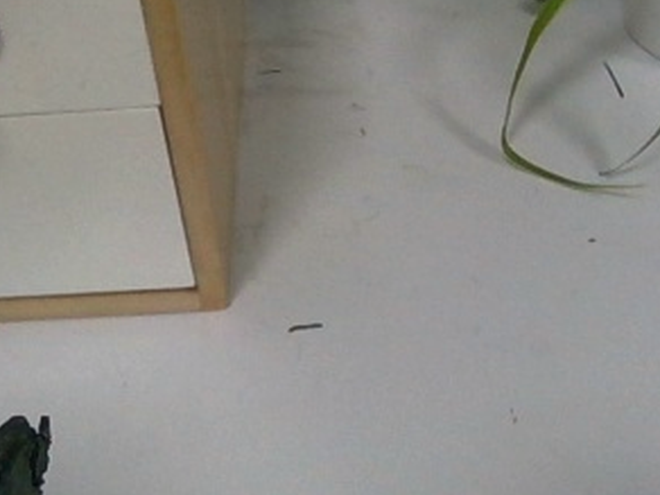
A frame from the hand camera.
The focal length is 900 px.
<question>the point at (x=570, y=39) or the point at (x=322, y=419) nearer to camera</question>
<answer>the point at (x=322, y=419)</answer>
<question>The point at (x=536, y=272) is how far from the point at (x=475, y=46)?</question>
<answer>8.2 in</answer>
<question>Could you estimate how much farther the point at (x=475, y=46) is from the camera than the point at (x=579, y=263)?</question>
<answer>5.8 in</answer>
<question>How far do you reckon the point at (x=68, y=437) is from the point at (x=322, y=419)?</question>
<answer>4.2 in</answer>
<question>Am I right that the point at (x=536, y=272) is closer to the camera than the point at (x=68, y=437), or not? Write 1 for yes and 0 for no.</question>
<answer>0</answer>
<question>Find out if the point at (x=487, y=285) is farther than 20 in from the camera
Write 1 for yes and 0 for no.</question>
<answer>0</answer>
